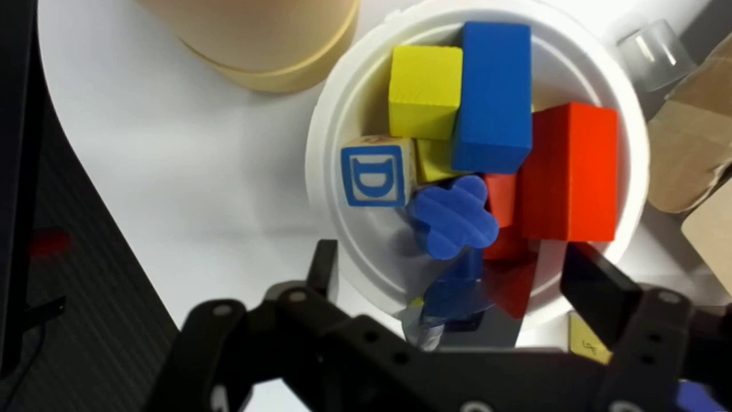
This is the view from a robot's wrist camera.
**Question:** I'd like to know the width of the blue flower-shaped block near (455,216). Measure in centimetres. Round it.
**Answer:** about 3 cm

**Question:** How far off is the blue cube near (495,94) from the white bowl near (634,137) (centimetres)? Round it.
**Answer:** about 7 cm

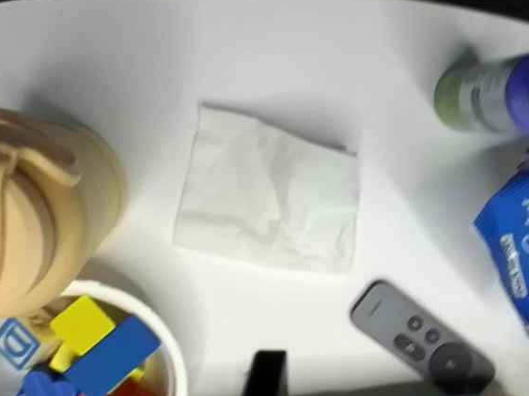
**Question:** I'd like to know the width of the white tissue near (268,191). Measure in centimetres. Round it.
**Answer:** about 13 cm

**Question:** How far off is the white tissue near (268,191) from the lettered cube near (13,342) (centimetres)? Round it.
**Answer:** about 20 cm

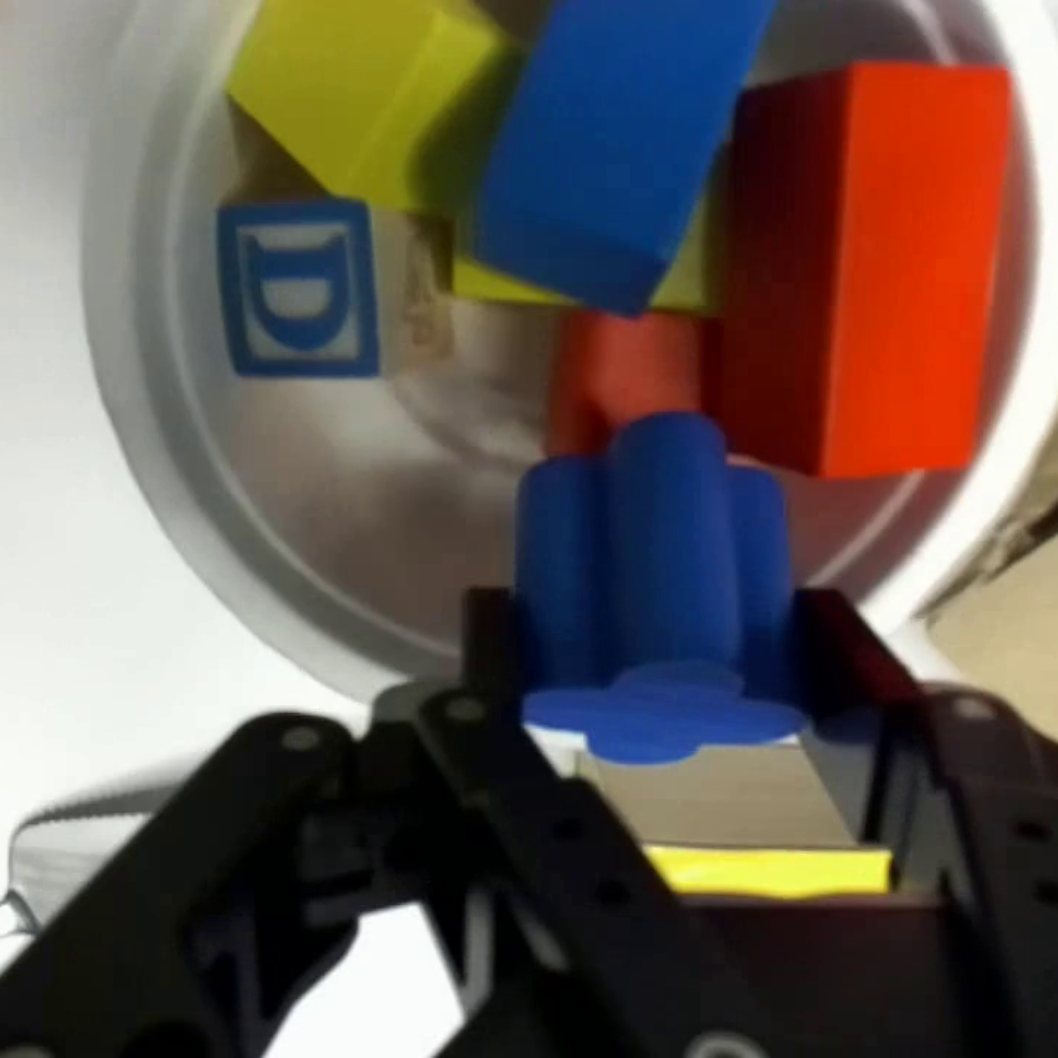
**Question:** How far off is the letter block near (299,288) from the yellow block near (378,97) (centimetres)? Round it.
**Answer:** about 3 cm

